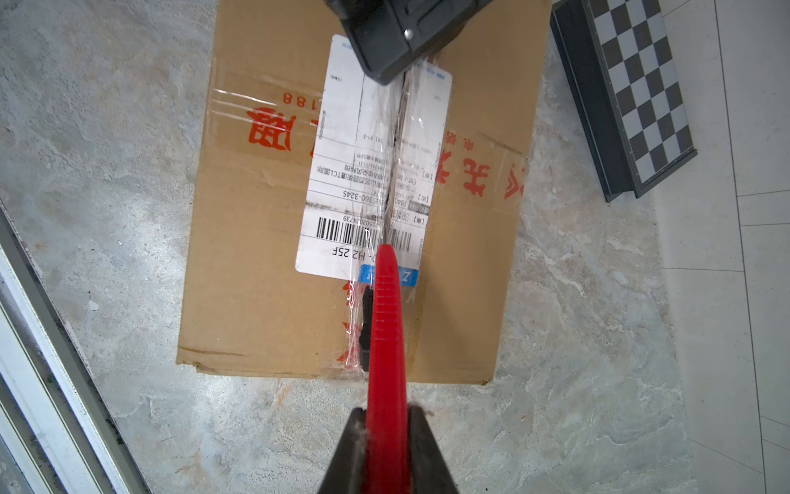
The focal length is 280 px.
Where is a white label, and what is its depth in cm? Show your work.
Position in the image: (358, 153)
Endpoints: (313, 152), (435, 172)
Apparent size = sqrt((435 - 313)^2 + (172 - 152)^2) = 124 px
Real size: about 7.0 cm
Distance from the camera = focal length * real size / apparent size = 280 * 7.0 / 124 = 15.8 cm
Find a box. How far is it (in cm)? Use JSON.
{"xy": [264, 316], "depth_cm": 14.9}
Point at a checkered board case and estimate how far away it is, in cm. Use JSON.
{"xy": [610, 35], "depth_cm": 32.6}
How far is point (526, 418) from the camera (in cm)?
37.8
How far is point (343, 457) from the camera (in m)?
0.068
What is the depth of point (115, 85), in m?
0.235
